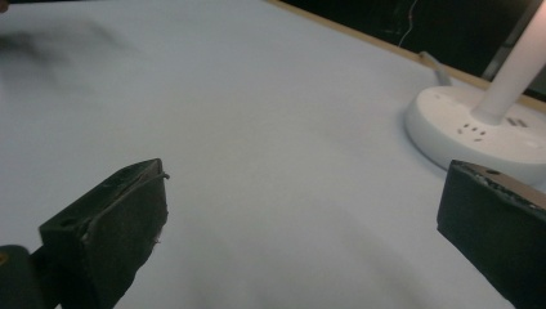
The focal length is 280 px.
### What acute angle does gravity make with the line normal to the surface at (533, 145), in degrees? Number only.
0

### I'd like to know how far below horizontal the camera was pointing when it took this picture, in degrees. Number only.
42

